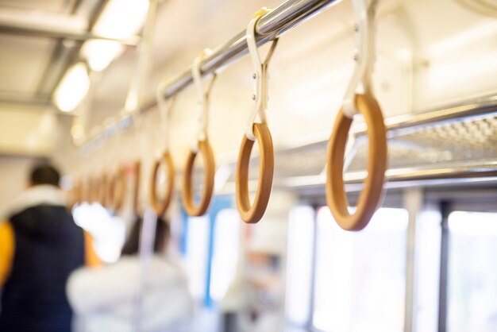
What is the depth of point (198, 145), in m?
1.130
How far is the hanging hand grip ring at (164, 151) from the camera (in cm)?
145.9
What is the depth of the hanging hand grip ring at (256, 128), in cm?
87.3
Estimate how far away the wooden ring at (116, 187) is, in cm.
204.1
